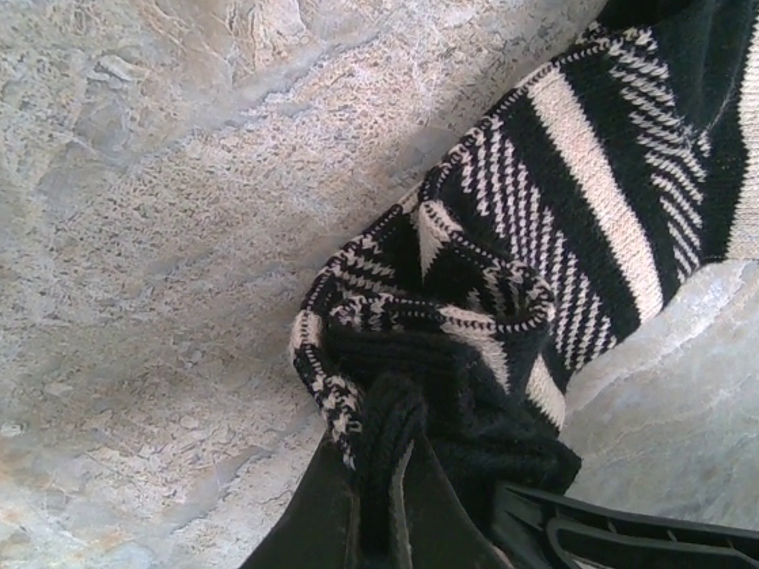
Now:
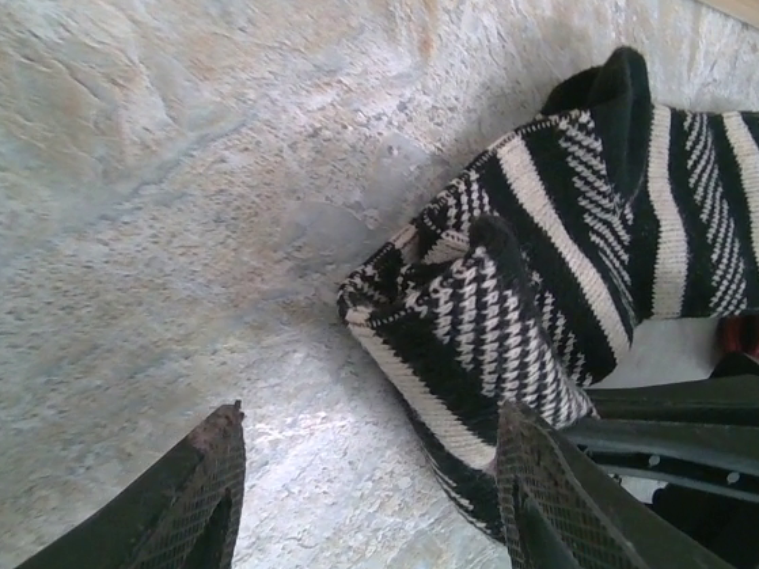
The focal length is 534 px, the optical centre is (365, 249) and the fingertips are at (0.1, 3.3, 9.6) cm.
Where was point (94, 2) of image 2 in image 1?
out of view
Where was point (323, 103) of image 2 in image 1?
[461, 21]
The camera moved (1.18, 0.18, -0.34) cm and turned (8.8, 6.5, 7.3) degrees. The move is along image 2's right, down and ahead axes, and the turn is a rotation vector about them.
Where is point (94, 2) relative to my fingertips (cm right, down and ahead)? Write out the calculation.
Same point in image 1: out of view, so can't triangulate
Depth ~ 9.8 cm
Right of the camera = (x - centre x) * depth / focal length = (94 - 365) * 9.8 / 534 = -5.0 cm
Down from the camera = (y - centre y) * depth / focal length = (2 - 249) * 9.8 / 534 = -4.5 cm
From the fingertips = (right, down, depth) - fingertips = (-5.0, -4.5, 9.8) - (0.1, 3.3, 9.6) = (-5.1, -7.8, 0.2) cm
Would closing now pinch that exact spot? no
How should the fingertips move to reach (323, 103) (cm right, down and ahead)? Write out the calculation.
Same point in image 1: (461, 21)
Lens distortion: small
With the camera's turn undone = (461, 21) rotated by (-8.8, -6.5, -7.3) degrees = (373, 109)
Disparity in x = 373 - 323 = 50 px
Pixels from centre = 373 - 365 = 8 px
Depth = (focal length * move right - pixels from centre * move ahead) / disparity = (534 * 1.18 - 8 * (-0.34)) / 50 = (630.12 - (-2.72)) / 50 = 632.84 / 50 = 12.7 cm
Right of the camera = (x - centre x) * depth / focal length = (323 - 365) * 12.7 / 534 = -1.0 cm
Down from the camera = (y - centre y) * depth / focal length = (103 - 249) * 12.7 / 534 = -3.5 cm
From the fingertips = (right, down, depth) - fingertips = (-1.0, -3.5, 12.7) - (0.1, 3.3, 9.6) = (-1.1, -6.8, 3.1) cm
Would closing now pinch that exact spot? no
